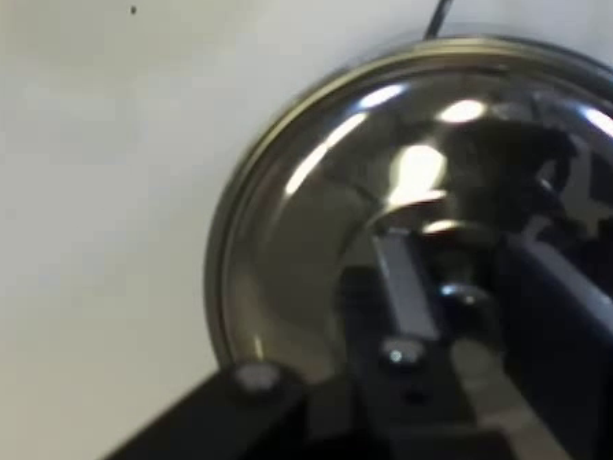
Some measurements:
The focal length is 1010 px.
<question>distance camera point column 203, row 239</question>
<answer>about 26.5 cm</answer>
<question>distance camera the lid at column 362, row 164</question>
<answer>about 19.3 cm</answer>
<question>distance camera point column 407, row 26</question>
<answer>about 24.2 cm</answer>
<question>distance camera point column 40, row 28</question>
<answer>about 25.6 cm</answer>
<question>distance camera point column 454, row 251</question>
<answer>about 18.2 cm</answer>
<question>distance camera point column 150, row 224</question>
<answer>about 26.7 cm</answer>
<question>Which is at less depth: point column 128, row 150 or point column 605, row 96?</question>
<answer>point column 605, row 96</answer>
